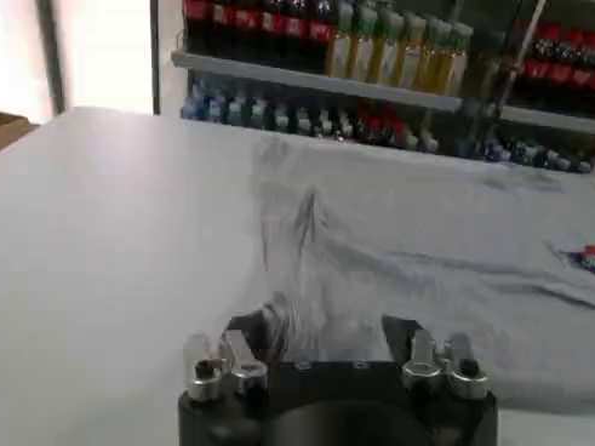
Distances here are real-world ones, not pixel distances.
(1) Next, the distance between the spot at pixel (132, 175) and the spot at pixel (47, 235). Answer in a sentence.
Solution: The real-world distance between the spot at pixel (132, 175) and the spot at pixel (47, 235) is approximately 109 mm.
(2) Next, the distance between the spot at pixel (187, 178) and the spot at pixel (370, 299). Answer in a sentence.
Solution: The real-world distance between the spot at pixel (187, 178) and the spot at pixel (370, 299) is approximately 211 mm.
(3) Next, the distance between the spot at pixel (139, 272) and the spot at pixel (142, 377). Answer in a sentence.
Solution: The real-world distance between the spot at pixel (139, 272) and the spot at pixel (142, 377) is approximately 81 mm.
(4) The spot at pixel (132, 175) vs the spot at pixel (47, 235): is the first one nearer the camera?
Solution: No.
